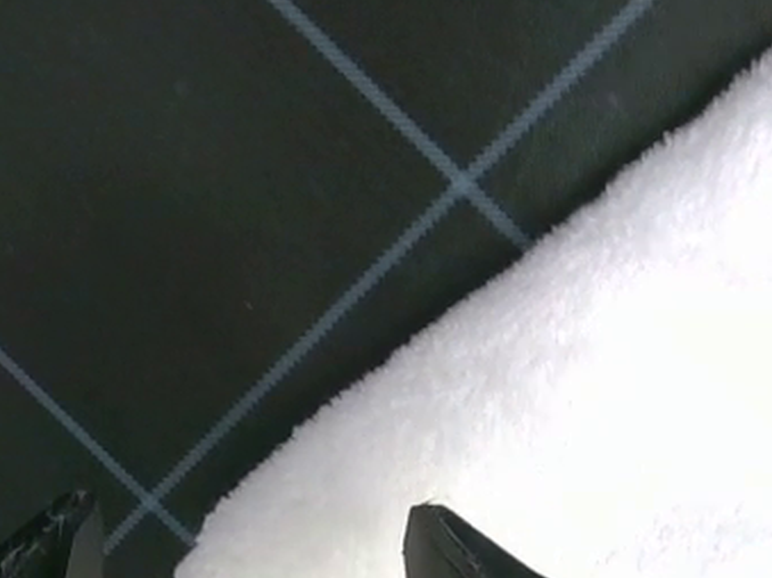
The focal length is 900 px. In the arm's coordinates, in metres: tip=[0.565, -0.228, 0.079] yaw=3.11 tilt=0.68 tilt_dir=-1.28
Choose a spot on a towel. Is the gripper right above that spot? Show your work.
Towel: pixel (718, 410)
Going straight down, the gripper lands at: (319, 427)
Offset right in the image ≈ 0.084 m
Offset up in the image ≈ 0.009 m
Image right, in the arm's axes = (cos(yaw), sin(yaw)) = (cos(3.11), sin(3.11)) = (-1.000, 0.032)
Image up, in the arm's axes = (-sin(yaw), cos(yaw)) = (-0.032, -1.000)
Move = offset right × image right + offset up × image up = 0.084 × (-1.000, 0.032) + 0.009 × (-0.032, -1.000) = (-0.084, -0.006) m
Target = tip + move = (0.565, -0.228) + (-0.084, -0.006) = (0.481, -0.234) m
Length of the move = √((-0.084)² + (-0.006)²) = 0.084 m
Lined up (within 0.02 m)? 0.084 ≥ 0.02, so no
